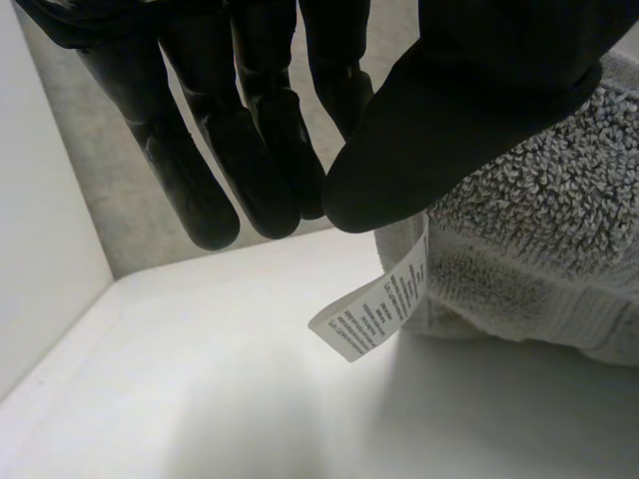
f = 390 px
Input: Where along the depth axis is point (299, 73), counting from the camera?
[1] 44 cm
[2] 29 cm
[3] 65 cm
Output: 3
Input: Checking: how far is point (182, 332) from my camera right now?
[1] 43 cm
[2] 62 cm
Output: 1
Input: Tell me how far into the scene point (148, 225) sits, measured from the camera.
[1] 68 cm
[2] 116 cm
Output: 1
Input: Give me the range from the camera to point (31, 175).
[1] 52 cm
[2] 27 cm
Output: 1
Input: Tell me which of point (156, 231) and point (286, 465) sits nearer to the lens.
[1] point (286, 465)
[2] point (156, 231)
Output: 1
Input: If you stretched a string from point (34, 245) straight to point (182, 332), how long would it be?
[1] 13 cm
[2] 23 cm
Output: 2
